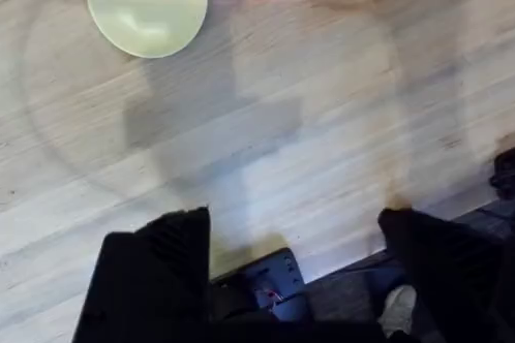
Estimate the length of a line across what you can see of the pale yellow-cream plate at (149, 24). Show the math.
True size ≈ 10.0 cm
Edges: (98, 29), (200, 29)
Size in pixels = 200 - 98 = 102 px
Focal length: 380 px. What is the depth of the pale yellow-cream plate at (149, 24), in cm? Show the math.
Depth = focal length · true size / size in pixels = 380 · 10.0 / 102 = 37.3 cm
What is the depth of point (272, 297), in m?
0.512
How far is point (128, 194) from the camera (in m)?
0.442
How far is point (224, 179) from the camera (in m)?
0.453
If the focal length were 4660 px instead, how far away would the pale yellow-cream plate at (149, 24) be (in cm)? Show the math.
Depth = focal length · true size / size in pixels = 4660 · 10.0 / 102 = 456.9 cm
